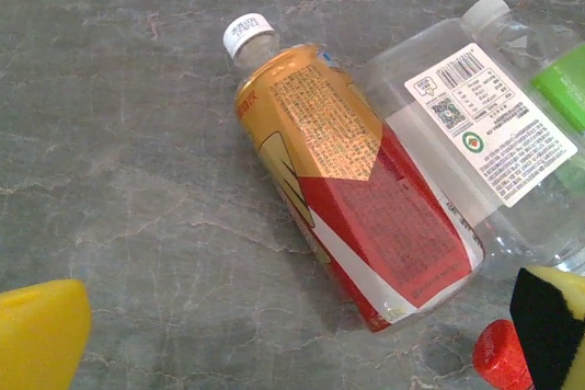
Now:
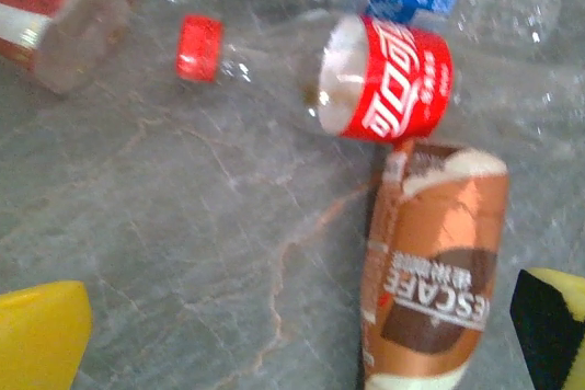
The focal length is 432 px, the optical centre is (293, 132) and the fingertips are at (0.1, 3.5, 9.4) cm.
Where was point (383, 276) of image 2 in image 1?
out of view
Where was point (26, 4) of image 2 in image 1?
[403, 290]
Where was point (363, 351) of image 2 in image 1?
out of view
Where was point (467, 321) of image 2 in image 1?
out of view
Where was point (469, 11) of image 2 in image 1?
out of view
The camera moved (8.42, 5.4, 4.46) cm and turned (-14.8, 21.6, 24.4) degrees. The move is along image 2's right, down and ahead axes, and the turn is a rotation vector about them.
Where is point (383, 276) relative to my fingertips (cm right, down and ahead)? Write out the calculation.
Same point in image 1: out of view, so can't triangulate
Depth by eye ≈ 19.0 cm
Right of the camera = (x - centre x) * depth / focal length = (383 - 293) * 19.0 / 432 = 4.0 cm
Down from the camera = (y - centre y) * depth / focal length = (276 - 132) * 19.0 / 432 = 6.3 cm
Offset = (right, down, depth) - fingertips = (4.0, 6.3, 19.0) - (0.1, 3.5, 9.4) = (3.9, 2.8, 9.6) cm
Between the fingers? no
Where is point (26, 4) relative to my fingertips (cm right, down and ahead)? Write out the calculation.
Same point in image 1: (403, 290)
Lens distortion: small
With the camera's turn undone = (403, 290) rotated by (14.8, -21.6, -24.4) degrees = (268, 149)
Parallax in x = 268 - 26 = 242 px
Pixels from centre = 268 - 293 = -25 px
Depth = (focal length * move right - pixels from centre * move ahead) / parallax = (432 * 8.42 - (-25) * 4.46) / 242 = (3637.44 - (-111.5)) / 242 = 3748.94 / 242 = 15.5 cm
Right of the camera = (x - centre x) * depth / focal length = (26 - 293) * 15.5 / 432 = -9.6 cm
Down from the camera = (y - centre y) * depth / focal length = (4 - 132) * 15.5 / 432 = -4.6 cm
Offset = (right, down, depth) - fingertips = (-9.6, -4.6, 15.5) - (0.1, 3.5, 9.4) = (-9.7, -8.1, 6.1) cm
Between the fingers? no
